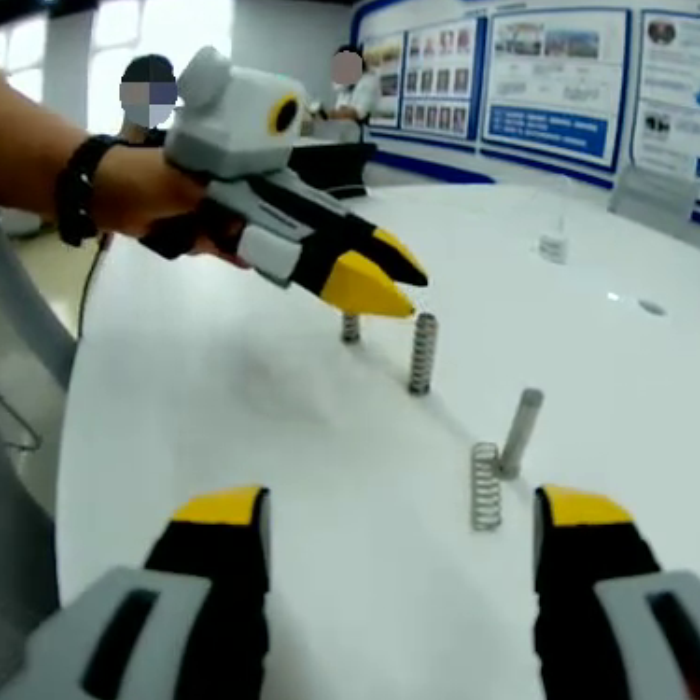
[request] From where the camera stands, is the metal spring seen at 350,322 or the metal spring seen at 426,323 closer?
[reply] the metal spring seen at 426,323
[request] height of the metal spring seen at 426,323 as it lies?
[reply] around 55 millimetres
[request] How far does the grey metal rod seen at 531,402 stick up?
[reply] around 56 millimetres
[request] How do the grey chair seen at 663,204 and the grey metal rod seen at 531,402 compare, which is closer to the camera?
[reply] the grey metal rod
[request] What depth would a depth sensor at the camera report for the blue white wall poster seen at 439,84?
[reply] around 3051 millimetres
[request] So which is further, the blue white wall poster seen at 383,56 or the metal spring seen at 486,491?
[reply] the blue white wall poster
